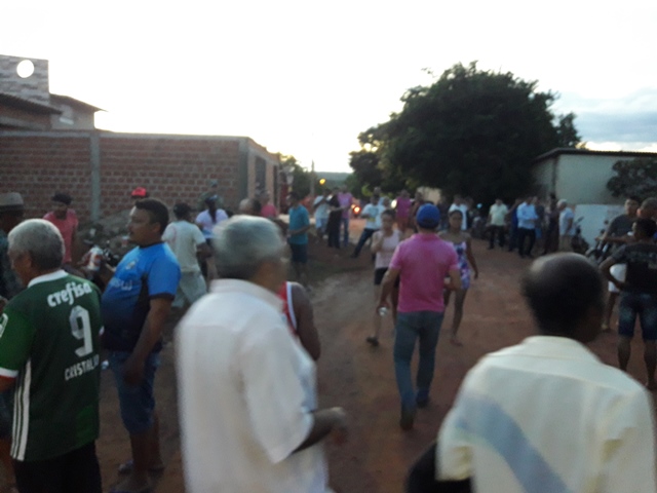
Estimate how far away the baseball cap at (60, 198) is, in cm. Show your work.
Edges: (52, 196), (71, 201)
Physical size ≈ 26.0 cm
Size in pixels = √((71 − 52)² + (201 − 196)²) = 20 px
Focal length ≈ 530 px
Distance from the camera = focal length × physical size / size in pixels = 530 × 26.0 / 20 = 689.0 cm
